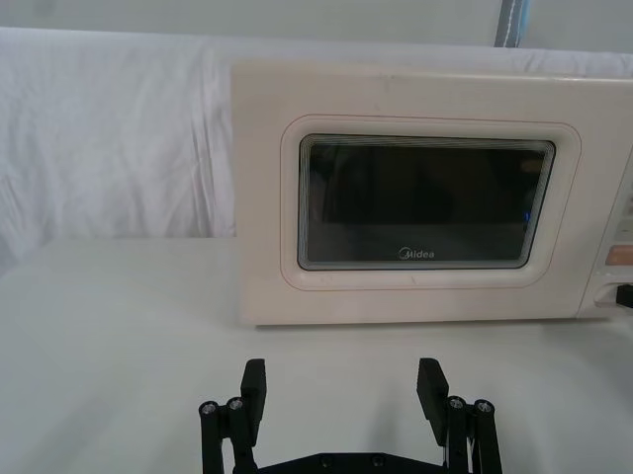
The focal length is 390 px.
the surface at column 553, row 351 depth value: 38 centimeters
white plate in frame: no
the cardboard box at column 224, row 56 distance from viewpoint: can't see any cardboard box
